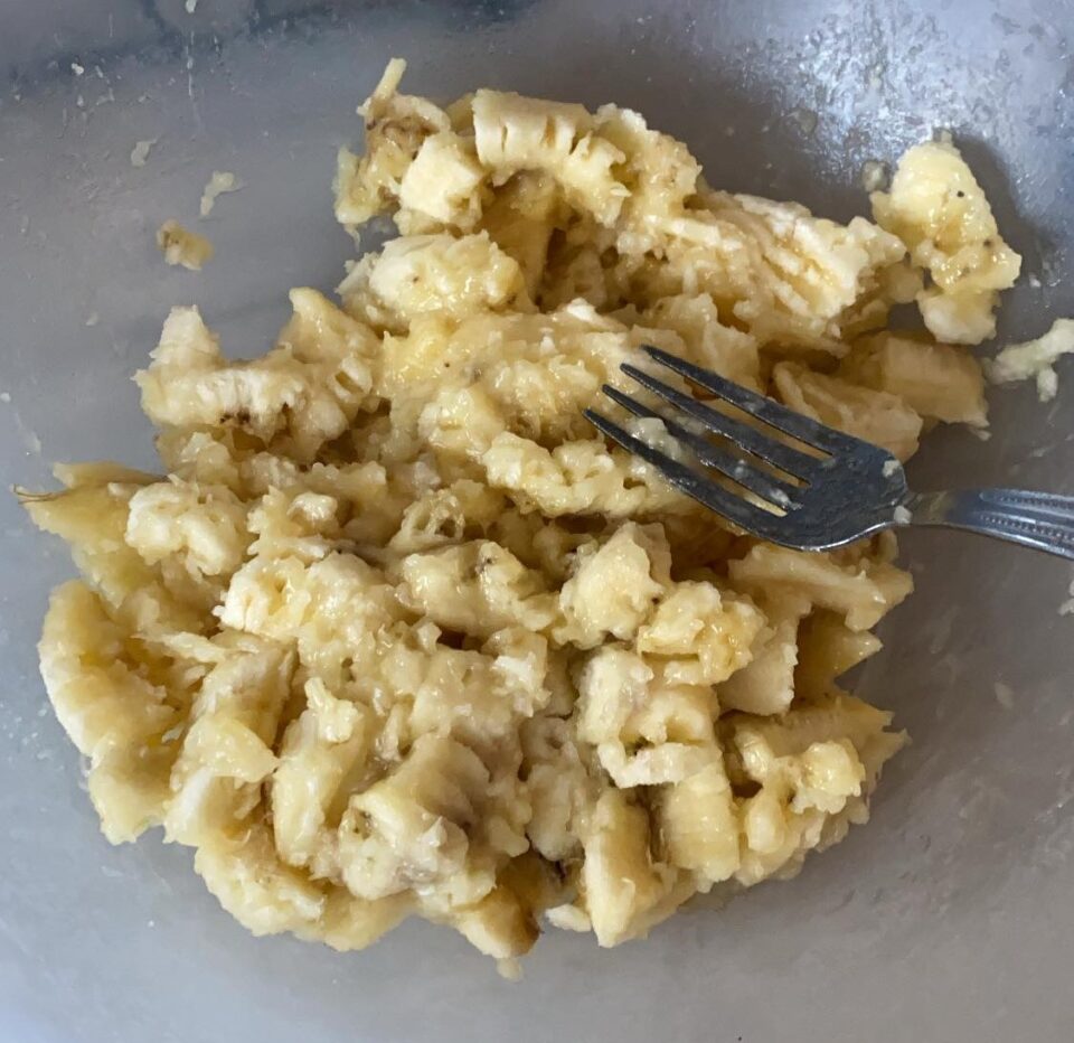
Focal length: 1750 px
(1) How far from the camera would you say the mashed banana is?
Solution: 348 mm
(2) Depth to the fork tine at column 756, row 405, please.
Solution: 341 mm
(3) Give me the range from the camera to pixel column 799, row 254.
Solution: 373 mm
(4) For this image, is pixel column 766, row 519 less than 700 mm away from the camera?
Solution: yes
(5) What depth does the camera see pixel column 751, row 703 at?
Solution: 339 mm
